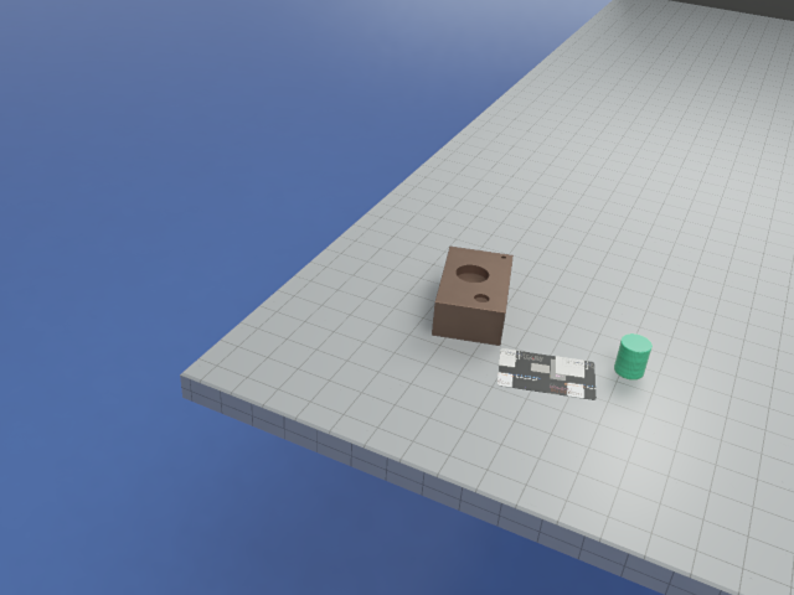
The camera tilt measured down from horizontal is 34 deg.
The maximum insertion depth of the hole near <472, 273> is 0.010 m.
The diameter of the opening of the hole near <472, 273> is 0.033 m.
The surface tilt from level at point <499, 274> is 0 deg.
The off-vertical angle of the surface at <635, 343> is 89 deg.
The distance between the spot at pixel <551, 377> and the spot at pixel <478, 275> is 0.135 m.
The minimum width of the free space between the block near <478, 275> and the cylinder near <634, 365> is 0.104 m.
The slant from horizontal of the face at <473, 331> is 90 deg.
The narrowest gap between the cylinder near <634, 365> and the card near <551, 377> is 0.017 m.
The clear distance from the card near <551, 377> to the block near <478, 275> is 0.005 m.
